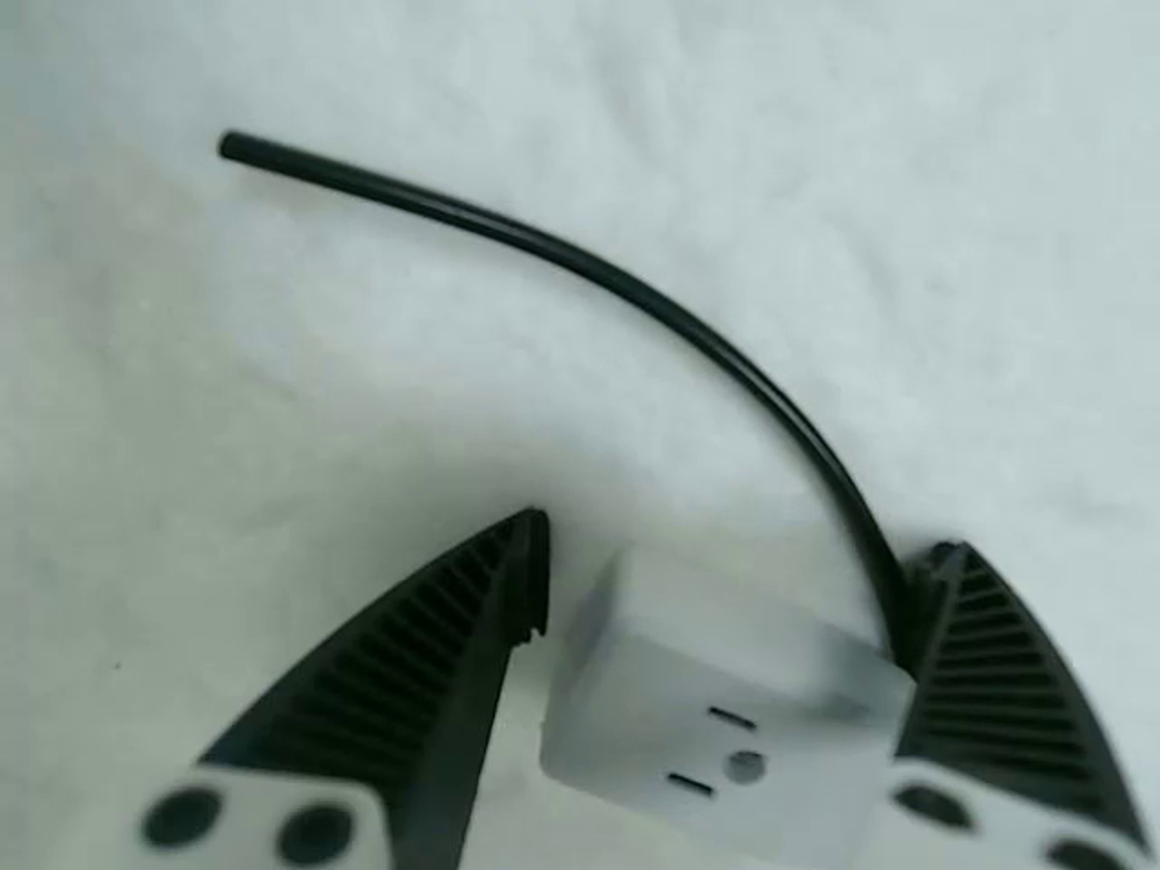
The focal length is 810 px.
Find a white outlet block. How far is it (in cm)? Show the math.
Pixel: (718, 711)
Opposite edges: (684, 829), (770, 592)
Span in pixels = √((770 - 684)² + (829 - 592)²) = 252 px
Physical span ≈ 3.5 cm
Distance = focal length · physical span / span in pixels = 810 · 3.5 / 252 = 11.2 cm
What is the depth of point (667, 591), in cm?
11.2
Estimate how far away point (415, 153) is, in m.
0.105
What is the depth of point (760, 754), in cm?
11.0
